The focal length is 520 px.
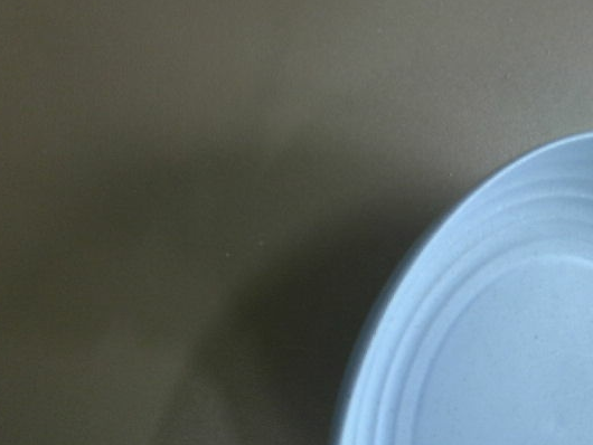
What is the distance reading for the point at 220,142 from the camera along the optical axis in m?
0.18

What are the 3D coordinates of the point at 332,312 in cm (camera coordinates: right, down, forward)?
(1.4, 3.5, 20.1)

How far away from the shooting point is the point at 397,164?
20.6cm

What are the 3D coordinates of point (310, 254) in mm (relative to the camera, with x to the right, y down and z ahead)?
(5, 12, 197)

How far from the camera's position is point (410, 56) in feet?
0.67

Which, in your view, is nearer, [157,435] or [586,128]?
[157,435]

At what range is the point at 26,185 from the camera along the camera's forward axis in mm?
165

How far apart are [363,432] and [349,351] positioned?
0.04 meters

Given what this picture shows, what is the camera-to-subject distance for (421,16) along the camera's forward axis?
0.676 ft

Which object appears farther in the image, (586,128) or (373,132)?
(586,128)

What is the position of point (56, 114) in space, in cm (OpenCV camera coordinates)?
(-7.7, -3.5, 16.6)

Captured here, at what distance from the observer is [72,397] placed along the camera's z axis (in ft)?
0.56

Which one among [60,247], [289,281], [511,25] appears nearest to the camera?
[60,247]

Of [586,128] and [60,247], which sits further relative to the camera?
[586,128]

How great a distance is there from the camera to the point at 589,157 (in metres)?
0.18

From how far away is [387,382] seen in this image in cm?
17.8

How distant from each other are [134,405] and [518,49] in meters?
0.21

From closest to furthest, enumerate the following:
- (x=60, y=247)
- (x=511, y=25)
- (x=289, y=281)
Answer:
1. (x=60, y=247)
2. (x=289, y=281)
3. (x=511, y=25)

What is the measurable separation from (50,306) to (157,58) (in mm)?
90

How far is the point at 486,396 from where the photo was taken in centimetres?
19.7

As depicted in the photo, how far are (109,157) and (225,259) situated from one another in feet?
0.17

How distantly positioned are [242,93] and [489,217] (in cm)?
9.7

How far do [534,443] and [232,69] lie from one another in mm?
184
